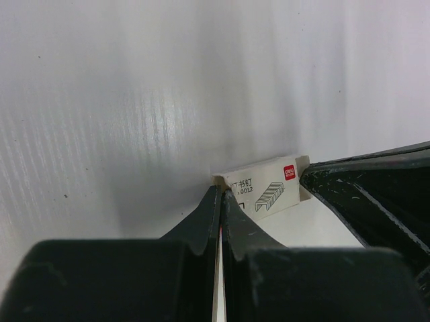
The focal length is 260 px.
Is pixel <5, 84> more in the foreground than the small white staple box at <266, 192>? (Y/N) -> Y
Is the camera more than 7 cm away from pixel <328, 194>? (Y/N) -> Y
